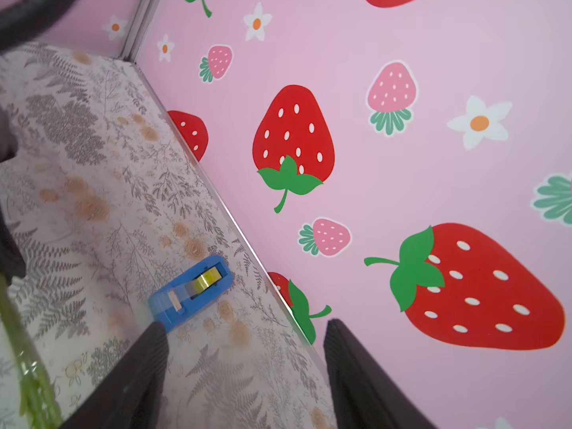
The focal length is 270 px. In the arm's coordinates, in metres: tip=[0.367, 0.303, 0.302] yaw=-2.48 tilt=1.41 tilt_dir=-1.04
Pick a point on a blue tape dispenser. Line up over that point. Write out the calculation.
Blue tape dispenser: pixel (192, 290)
Where the gripper would land: below the image
Gap right in the image ≈ 0.087 m
Gap up in the image ≈ 0.165 m
Image right, in the arm's axes = (cos(yaw), sin(yaw)) = (cos(-2.48), sin(-2.48)) = (-0.789, -0.614)
Image up, in the arm's axes = (-sin(yaw), cos(yaw)) = (0.614, -0.789)
Move = gap right · image right + gap up · image up = 0.087 · (-0.789, -0.614) + 0.165 · (0.614, -0.789) = (0.033, -0.184) m
Goal = tip + move = (0.367, 0.303) + (0.033, -0.184) = (0.400, 0.119) m
Length of the move = √(0.033² + (-0.184)²) = 0.187 m
Lined up before the move (within 0.02 m)? 0.187 ≥ 0.02, so no
